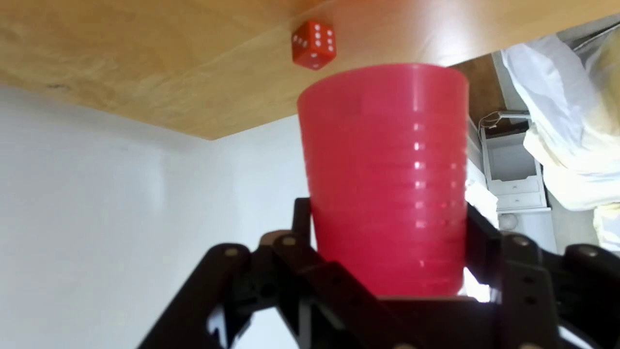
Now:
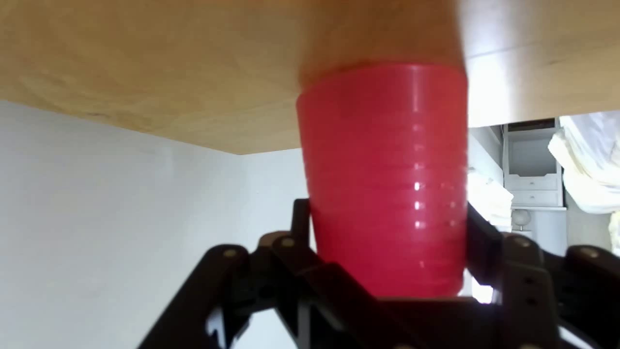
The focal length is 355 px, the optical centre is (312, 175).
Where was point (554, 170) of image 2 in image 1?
[534, 172]
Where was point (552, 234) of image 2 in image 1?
[540, 235]
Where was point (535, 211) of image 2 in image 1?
[521, 213]
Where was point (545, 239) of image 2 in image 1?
[538, 239]
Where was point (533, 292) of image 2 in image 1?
on the gripper
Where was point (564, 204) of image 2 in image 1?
[548, 205]
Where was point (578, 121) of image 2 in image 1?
[546, 112]
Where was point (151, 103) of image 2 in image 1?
[111, 63]
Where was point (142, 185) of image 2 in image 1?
[115, 181]
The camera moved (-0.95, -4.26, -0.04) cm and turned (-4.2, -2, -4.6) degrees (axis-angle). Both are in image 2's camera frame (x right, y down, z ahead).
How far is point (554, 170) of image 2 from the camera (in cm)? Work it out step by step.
In image 1: (534, 172)
Lens distortion: small
Corrected for the turn = (534, 172) rotated by (4.2, 2, 4.6) degrees = (553, 164)
Disparity in y = 164 - 170 = -6 px, too small to triangulate
Depth ~ 269.6 cm
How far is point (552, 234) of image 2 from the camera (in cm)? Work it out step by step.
In image 1: (540, 235)
Lens distortion: small
Corrected for the turn = (540, 235) rotated by (4.2, 2, 4.6) degrees = (550, 228)
Disparity in y = 228 - 234 = -6 px, too small to triangulate
Depth ~ 272.8 cm
